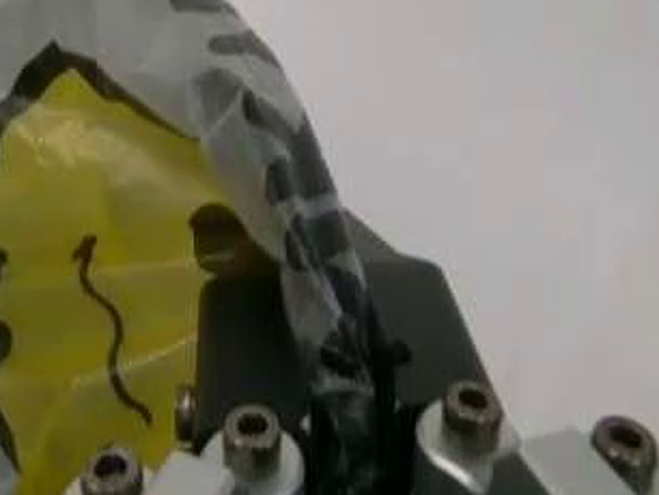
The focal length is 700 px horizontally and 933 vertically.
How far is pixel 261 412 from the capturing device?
9.1 cm

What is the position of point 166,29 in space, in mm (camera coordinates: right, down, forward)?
(-27, -27, 114)

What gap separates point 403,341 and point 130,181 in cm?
5.1

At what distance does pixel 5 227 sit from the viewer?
0.12 m

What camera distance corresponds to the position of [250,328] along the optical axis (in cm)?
10.8

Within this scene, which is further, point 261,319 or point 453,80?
point 453,80

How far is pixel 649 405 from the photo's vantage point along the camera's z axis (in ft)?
1.23

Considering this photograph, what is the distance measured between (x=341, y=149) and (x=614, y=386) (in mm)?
165

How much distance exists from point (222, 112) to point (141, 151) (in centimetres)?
1.8

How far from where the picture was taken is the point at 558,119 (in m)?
0.35

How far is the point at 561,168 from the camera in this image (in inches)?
13.97

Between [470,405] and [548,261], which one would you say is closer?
[470,405]

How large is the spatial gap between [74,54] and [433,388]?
0.07 metres

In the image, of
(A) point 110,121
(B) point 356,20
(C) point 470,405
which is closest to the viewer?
(C) point 470,405

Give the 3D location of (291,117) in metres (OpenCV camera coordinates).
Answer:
(-0.006, -0.015, 0.110)

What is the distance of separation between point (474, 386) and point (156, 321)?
59 mm

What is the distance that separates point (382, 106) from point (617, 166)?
113 mm

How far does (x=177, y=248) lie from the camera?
0.396 ft

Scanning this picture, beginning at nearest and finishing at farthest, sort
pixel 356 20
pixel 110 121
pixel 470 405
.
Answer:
pixel 470 405
pixel 110 121
pixel 356 20

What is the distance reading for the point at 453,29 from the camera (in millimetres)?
344

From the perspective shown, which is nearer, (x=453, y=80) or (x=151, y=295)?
(x=151, y=295)

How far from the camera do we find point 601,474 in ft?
0.27

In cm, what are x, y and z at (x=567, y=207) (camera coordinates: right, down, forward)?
(11.4, -1.5, 35.9)
